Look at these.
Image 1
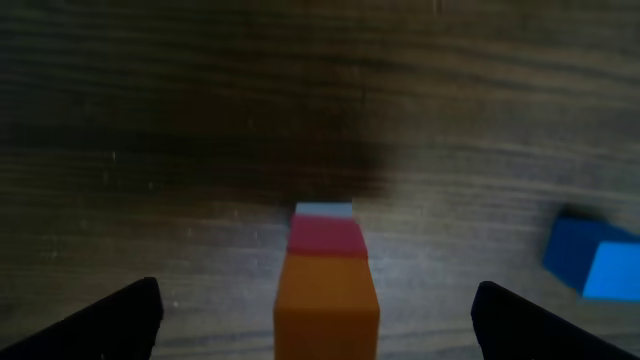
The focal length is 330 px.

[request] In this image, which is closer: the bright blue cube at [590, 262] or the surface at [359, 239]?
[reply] The surface at [359, 239] sits closer.
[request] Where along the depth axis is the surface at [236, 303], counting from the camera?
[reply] The surface at [236, 303] sits about 16.6 centimetres away.
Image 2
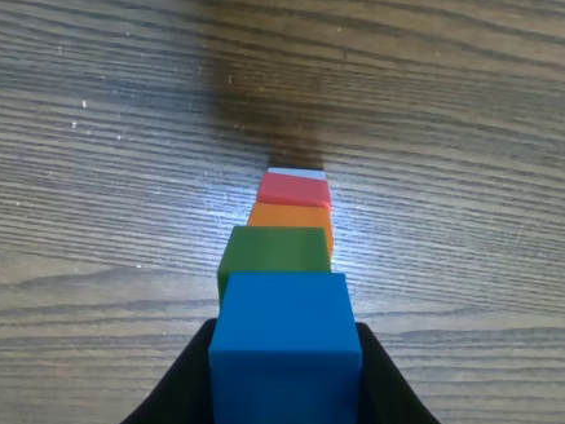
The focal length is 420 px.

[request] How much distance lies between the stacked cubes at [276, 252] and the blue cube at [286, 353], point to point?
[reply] About 3.5 centimetres.
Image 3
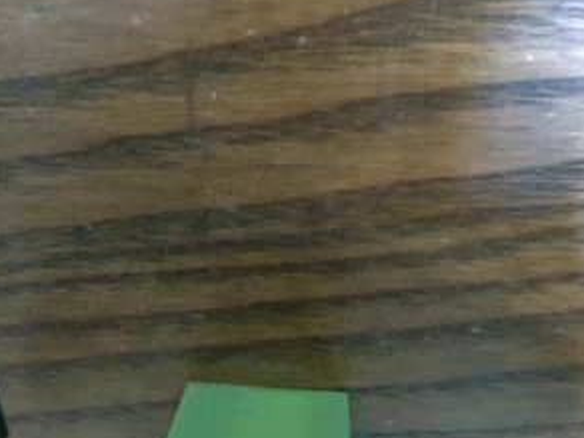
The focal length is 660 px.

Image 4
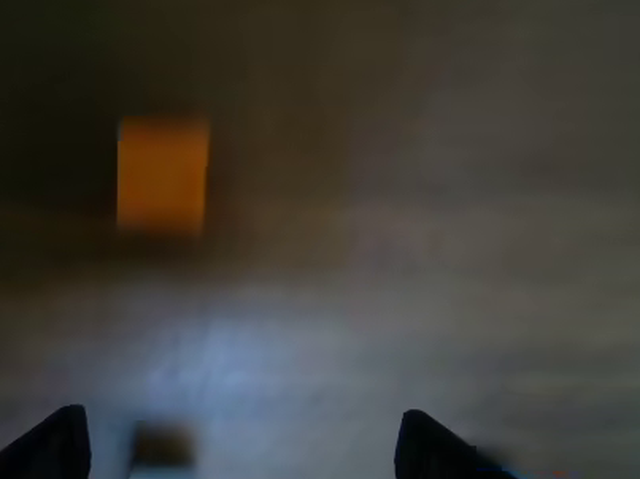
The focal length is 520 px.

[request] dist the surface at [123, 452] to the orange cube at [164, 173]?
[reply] Roughly 10.6 centimetres in a straight line.
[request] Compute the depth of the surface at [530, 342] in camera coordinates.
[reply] Roughly 21.4 centimetres from the viewpoint.
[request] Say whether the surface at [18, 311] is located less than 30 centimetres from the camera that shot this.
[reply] yes
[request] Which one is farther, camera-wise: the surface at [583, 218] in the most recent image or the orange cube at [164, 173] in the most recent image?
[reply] The surface at [583, 218] in the most recent image.
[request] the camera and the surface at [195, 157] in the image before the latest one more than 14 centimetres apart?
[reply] no
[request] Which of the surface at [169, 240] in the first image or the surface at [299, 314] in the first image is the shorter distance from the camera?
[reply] The surface at [299, 314] in the first image is the nearer one.
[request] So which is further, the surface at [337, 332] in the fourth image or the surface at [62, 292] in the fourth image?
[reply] The surface at [337, 332] in the fourth image is the farther one.
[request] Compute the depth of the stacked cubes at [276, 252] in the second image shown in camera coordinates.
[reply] I'd estimate 10.4 centimetres.
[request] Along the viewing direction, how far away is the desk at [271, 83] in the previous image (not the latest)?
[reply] I'd say 8.8 centimetres.
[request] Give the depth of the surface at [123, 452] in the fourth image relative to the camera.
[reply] Roughly 17.8 centimetres.
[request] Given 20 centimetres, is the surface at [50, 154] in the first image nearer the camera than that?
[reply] yes
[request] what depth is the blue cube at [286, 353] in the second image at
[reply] The camera is 7.2 centimetres from the blue cube at [286, 353] in the second image.
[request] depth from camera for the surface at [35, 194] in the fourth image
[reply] I'd say 16.2 centimetres.
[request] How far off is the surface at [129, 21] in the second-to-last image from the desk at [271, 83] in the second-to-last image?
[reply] Close to 2.0 centimetres.
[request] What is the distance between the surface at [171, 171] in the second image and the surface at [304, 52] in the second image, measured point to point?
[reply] I get 7.9 centimetres.
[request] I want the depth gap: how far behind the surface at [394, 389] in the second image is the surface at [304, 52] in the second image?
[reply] 10.8 centimetres, approximately.
